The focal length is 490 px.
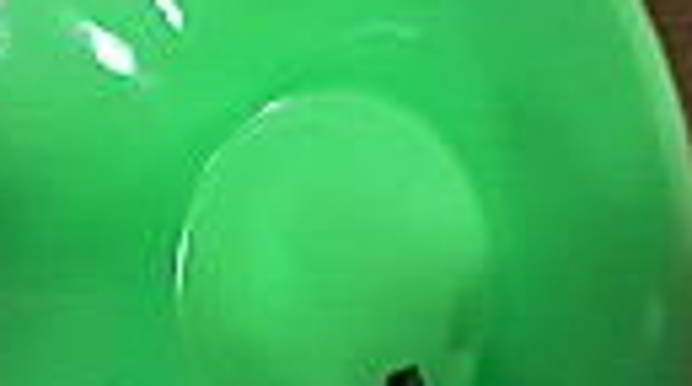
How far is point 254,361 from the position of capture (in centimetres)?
19.1

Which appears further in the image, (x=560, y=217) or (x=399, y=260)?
(x=399, y=260)

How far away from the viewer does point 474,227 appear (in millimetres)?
145

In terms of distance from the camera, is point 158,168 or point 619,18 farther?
point 158,168

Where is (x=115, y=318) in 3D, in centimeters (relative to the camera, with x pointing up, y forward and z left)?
(-5.0, 19.8, 9.1)

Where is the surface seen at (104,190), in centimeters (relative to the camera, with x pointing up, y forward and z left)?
(0.1, 19.9, 9.5)

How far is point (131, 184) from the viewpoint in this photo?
20.0 centimetres

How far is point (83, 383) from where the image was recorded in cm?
19.3

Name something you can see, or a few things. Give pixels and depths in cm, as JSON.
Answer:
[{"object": "green bowl", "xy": [313, 227], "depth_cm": 18.4}]

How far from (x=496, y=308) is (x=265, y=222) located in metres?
0.097

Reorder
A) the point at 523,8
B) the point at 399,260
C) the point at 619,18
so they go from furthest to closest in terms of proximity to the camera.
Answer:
the point at 399,260 → the point at 523,8 → the point at 619,18

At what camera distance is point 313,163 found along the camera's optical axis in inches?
7.32

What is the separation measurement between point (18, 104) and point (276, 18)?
0.343ft

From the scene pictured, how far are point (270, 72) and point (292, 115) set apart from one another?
0.018 m

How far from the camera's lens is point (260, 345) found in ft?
0.626

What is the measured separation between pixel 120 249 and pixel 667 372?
19.0 centimetres

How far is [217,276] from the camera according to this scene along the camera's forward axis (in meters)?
0.202

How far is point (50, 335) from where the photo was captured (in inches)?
7.69
